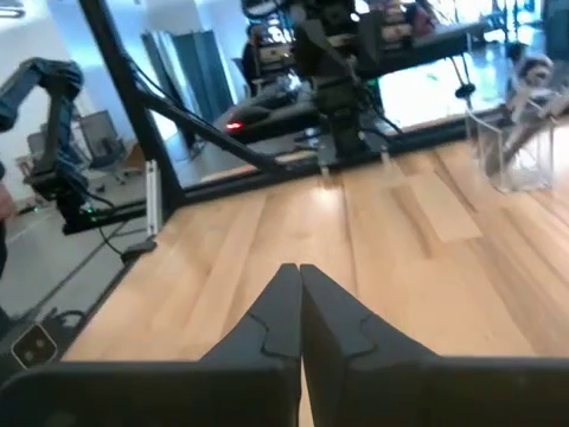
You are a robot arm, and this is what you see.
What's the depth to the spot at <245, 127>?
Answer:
approximately 1.028 metres
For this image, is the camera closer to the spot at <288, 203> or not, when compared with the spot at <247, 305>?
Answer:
nope
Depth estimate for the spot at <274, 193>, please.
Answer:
approximately 0.694 metres
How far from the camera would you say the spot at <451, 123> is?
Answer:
approximately 0.704 metres
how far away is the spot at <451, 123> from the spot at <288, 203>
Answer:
approximately 0.332 metres
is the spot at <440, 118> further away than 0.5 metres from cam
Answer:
yep
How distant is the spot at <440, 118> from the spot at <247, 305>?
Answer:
approximately 0.553 metres
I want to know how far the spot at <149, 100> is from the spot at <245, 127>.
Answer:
approximately 0.372 metres
